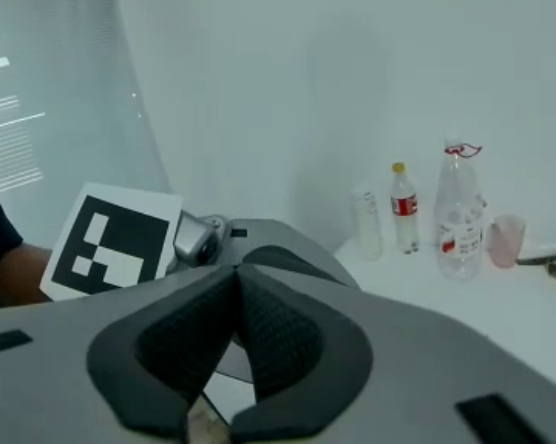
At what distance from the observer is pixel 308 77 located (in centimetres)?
59.5

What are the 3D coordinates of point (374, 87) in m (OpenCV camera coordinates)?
(0.252, -0.316, 0.500)

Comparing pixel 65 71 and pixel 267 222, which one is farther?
pixel 65 71

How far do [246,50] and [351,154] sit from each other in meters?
0.528

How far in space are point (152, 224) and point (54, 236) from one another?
1229 millimetres

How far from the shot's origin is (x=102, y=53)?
76.8 cm

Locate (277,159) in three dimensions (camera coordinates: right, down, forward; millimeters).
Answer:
(0, -226, 834)

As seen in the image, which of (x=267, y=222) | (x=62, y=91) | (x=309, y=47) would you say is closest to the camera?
(x=267, y=222)

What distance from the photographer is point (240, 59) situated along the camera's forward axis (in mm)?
707

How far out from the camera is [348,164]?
659mm

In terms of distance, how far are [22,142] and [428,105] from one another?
60.54 inches

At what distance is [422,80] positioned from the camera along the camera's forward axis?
42.4cm

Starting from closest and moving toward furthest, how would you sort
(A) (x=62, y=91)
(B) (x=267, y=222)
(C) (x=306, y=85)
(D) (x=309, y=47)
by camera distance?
(B) (x=267, y=222) → (D) (x=309, y=47) → (C) (x=306, y=85) → (A) (x=62, y=91)

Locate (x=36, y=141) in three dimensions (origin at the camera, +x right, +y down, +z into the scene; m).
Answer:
(-1.118, -0.296, 0.694)

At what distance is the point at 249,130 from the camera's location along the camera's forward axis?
85.0 cm

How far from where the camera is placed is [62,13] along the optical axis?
0.554m

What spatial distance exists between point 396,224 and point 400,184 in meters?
0.114

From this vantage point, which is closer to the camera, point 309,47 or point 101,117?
point 309,47

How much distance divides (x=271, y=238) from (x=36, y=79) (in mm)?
1364

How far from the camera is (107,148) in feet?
3.022

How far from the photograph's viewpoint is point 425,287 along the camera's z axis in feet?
1.761

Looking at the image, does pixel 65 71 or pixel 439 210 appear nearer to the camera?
pixel 439 210

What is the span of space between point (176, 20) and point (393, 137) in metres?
1.161
